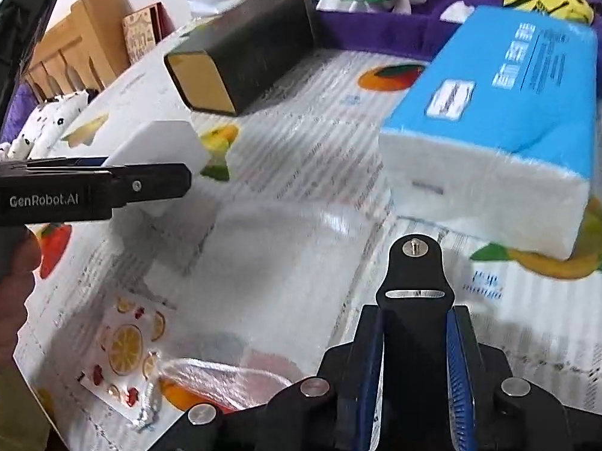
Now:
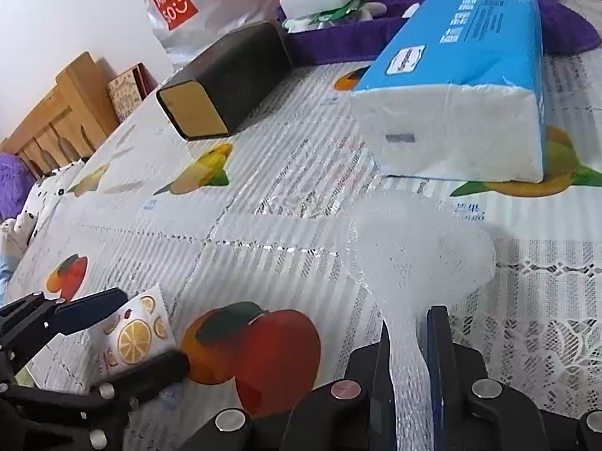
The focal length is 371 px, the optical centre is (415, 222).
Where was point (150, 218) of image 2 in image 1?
hidden
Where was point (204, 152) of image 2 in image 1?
[207, 130]
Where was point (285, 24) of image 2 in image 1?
out of view
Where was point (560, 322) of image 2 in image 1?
hidden
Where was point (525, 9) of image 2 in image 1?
[589, 53]
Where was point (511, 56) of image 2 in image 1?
[570, 123]
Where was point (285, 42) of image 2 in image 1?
[312, 19]
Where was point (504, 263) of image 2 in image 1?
[513, 352]
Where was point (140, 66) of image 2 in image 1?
[158, 6]
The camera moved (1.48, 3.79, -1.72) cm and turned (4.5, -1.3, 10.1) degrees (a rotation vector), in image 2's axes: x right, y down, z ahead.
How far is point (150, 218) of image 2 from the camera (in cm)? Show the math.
In image 1: hidden, so can't triangulate
Depth ≈ 23.5 cm
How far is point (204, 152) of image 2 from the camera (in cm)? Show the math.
In image 1: (207, 130)
Lens distortion: too large to triangulate
Depth ≈ 28.4 cm
